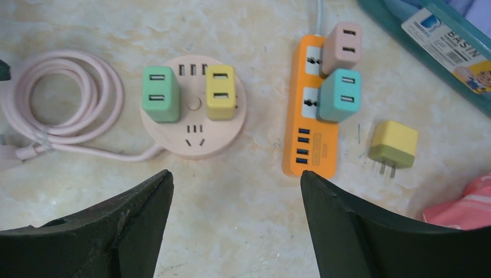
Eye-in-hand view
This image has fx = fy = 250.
(1) To close the horizontal gap between the orange power strip and the gripper by moving only the gripper, should it be shifted right or left?
Solution: Right.
(2) If the arm swaps the places of the orange power strip and the yellow plug seen at [220, 75], which way does the orange power strip travel in the image, right or left?
Solution: Left.
(3) If the image were rotated 180 degrees in its own plane, which side of the yellow plug seen at [220, 75] would the teal plug seen at [340, 91] be on, left or right?
Solution: Left.
(4) Suppose the image is mirrored across its vertical midline. Is the teal plug seen at [340, 91] then right or left of centre?
Solution: Left.
